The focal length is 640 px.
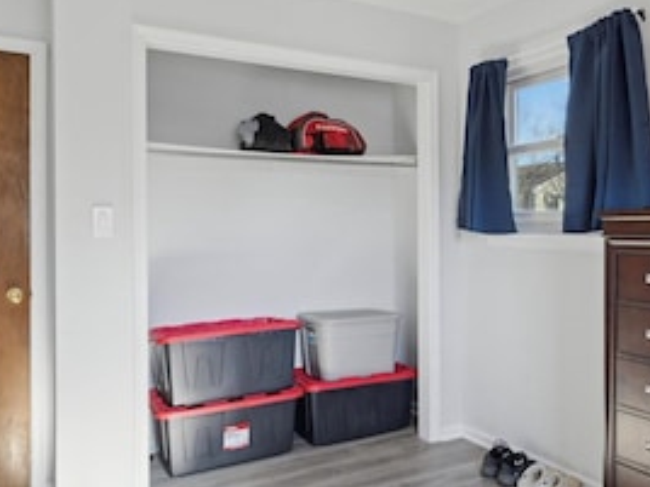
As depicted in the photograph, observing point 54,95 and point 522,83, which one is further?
point 522,83

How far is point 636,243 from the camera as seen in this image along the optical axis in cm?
208

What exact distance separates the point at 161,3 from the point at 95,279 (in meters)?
1.25

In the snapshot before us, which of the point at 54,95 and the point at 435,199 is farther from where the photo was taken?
the point at 435,199

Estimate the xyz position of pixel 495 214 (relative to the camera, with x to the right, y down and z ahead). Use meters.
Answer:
(0.91, -0.15, 3.25)

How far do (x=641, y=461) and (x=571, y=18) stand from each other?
1966 mm

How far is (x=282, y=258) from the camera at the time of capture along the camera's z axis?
4.01 meters

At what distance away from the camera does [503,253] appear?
3345 millimetres

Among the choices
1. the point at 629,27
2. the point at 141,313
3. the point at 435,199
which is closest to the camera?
the point at 629,27

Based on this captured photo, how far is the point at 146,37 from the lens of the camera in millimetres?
2878

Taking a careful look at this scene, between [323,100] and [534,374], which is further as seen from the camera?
[323,100]

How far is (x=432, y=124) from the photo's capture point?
3.56 m

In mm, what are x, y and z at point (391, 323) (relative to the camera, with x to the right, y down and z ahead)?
(419, 475, 3774)

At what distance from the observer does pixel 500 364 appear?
3.39 meters

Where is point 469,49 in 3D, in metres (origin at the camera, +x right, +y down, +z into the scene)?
(0.84, -1.11, 3.55)

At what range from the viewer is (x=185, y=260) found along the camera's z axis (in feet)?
12.3

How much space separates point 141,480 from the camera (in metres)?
2.89

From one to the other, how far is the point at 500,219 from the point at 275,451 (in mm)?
1733

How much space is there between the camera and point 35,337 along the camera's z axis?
121 inches

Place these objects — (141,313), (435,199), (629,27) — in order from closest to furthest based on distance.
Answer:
1. (629,27)
2. (141,313)
3. (435,199)

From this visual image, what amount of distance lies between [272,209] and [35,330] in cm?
147

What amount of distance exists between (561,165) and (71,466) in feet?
8.50

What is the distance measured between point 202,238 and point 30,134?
3.56ft
